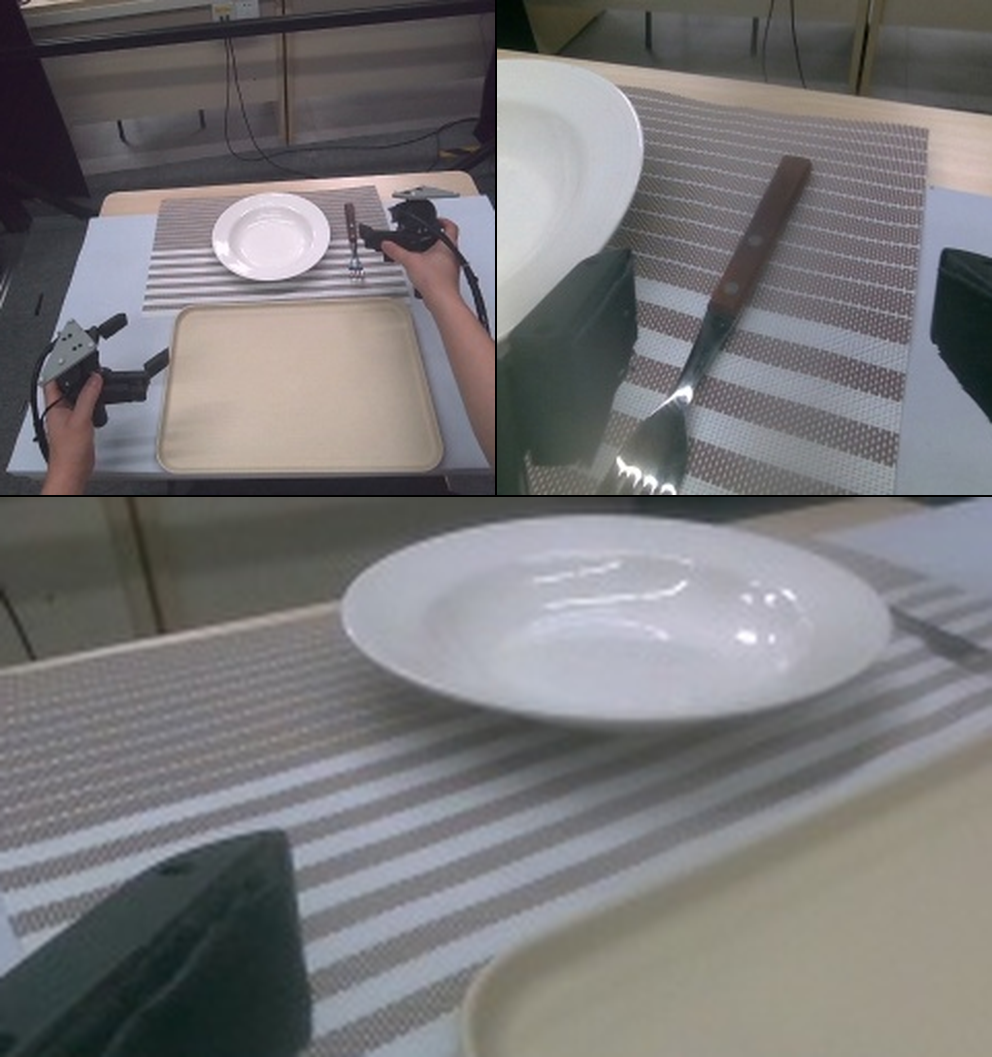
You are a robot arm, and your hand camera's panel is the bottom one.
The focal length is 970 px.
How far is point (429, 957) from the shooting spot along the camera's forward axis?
0.256m

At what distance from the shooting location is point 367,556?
1658 mm

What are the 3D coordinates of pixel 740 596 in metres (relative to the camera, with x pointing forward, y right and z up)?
(0.424, 0.110, 0.081)

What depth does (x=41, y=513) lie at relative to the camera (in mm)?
1367

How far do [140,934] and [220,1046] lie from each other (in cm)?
1.1

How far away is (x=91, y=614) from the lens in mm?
1447

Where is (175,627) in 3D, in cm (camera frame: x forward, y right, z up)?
(153.0, -46.2, 21.9)

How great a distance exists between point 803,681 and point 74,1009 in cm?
30.2

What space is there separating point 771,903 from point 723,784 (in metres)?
0.072

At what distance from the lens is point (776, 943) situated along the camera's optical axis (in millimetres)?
246

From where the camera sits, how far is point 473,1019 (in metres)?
0.219

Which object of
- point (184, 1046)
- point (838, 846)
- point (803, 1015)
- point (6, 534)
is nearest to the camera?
point (184, 1046)

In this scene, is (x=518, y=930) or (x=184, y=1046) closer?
(x=184, y=1046)

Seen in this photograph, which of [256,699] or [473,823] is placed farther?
[256,699]

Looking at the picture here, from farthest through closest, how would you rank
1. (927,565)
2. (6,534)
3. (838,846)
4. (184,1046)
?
(6,534) → (927,565) → (838,846) → (184,1046)

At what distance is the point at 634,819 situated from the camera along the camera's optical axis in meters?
0.307

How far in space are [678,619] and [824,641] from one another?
82mm

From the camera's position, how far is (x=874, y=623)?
358 millimetres

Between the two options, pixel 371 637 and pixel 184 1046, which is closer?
pixel 184 1046

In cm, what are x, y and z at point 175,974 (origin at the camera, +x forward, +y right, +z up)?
(7.6, -2.3, -1.5)

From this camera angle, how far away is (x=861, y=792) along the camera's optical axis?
11.39 inches

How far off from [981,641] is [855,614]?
98 mm

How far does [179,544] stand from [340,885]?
4.336 feet
